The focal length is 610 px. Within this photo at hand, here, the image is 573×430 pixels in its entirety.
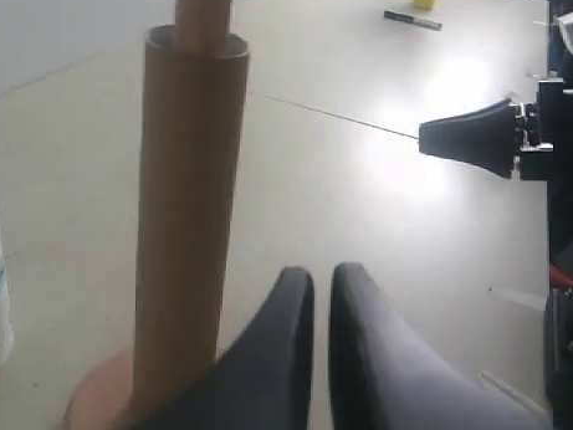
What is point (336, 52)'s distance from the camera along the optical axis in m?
1.133

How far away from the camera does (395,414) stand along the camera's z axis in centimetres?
6.7

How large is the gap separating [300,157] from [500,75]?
1.853 ft

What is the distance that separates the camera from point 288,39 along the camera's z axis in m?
1.175

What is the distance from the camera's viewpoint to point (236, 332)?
502 mm

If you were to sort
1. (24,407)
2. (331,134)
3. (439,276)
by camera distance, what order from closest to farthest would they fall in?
1. (24,407)
2. (439,276)
3. (331,134)

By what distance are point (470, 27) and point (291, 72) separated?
0.602 m

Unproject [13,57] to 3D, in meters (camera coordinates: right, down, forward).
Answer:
(-0.352, -0.204, 0.806)

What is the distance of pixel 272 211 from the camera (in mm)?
653

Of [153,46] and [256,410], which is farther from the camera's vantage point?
[153,46]

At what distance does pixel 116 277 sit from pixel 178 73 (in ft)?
1.005

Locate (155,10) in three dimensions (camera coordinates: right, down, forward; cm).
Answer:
(-22.3, -35.0, 104.3)

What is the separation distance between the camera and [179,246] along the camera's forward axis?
0.316 metres

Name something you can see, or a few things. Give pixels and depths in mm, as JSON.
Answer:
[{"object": "tube", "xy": [185, 215], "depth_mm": 307}]

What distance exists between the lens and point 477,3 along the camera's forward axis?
1641mm

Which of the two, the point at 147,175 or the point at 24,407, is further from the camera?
the point at 24,407

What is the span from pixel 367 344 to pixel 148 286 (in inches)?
10.28

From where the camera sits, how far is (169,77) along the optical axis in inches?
10.86
